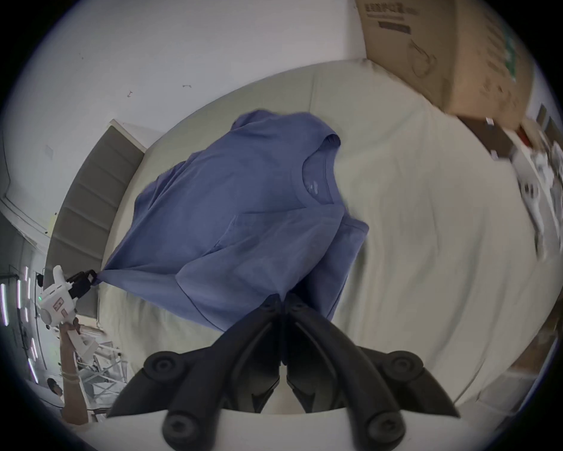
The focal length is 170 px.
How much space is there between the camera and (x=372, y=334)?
6.21 inches

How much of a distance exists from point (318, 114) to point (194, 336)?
533 millimetres

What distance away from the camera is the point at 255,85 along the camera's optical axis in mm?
605

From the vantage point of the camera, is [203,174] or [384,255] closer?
[384,255]

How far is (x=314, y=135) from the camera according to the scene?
294 mm

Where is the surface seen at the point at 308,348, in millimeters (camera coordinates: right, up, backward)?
(13, -59, -67)

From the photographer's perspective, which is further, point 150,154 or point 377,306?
point 150,154

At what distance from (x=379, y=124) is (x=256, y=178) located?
284 millimetres

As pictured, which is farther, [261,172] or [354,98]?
[354,98]

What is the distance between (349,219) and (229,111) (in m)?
0.610

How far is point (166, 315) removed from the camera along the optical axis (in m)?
0.262

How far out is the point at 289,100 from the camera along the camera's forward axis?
0.427m

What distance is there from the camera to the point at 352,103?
1.103ft

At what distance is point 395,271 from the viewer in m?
0.179

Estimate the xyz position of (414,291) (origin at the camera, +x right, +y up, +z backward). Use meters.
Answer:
(0.166, -0.082, -0.160)

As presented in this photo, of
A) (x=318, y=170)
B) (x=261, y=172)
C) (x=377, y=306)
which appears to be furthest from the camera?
(x=261, y=172)

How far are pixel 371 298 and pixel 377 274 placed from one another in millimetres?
31

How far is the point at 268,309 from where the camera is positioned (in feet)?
0.290

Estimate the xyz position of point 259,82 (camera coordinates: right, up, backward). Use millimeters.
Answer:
(-104, 673, -613)

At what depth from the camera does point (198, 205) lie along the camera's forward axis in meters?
0.335

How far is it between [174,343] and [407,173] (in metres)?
0.515

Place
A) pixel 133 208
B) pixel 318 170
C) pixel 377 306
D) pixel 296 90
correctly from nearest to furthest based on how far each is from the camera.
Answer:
pixel 377 306 → pixel 318 170 → pixel 296 90 → pixel 133 208

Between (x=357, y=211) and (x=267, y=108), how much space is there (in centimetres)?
43.5
